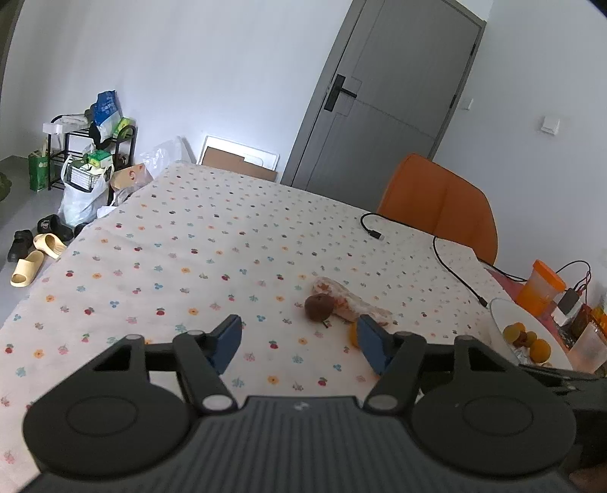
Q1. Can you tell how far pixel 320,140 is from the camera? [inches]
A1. 62.7 inches

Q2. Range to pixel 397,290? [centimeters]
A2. 33.9 centimeters

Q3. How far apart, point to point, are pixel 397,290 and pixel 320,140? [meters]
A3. 1.447 meters

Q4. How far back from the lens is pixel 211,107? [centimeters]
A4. 144.0 centimeters

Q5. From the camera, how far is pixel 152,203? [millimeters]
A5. 309 millimeters

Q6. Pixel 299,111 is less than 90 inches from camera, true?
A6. yes

